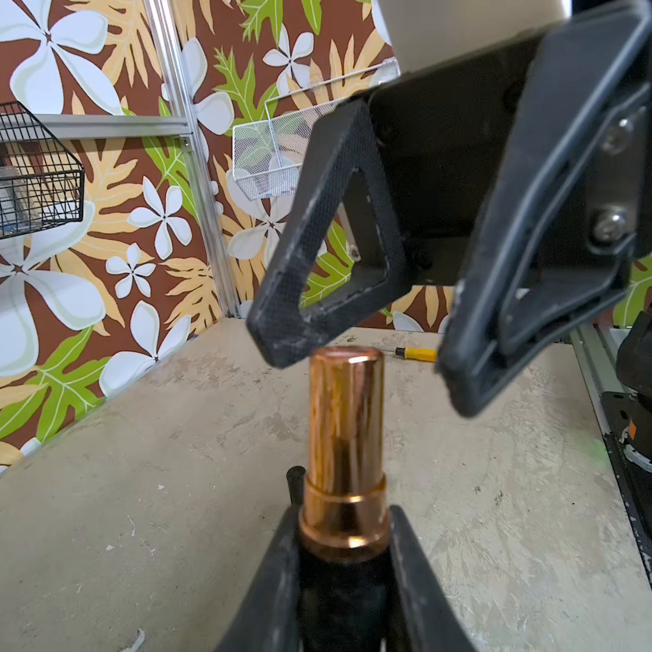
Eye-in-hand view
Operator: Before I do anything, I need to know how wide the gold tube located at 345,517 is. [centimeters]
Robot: My estimate is 1.5 cm.
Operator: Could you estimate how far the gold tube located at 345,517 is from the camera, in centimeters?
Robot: It's 7.2 cm away.
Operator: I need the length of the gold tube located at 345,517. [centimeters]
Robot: It's about 4.0 cm long.
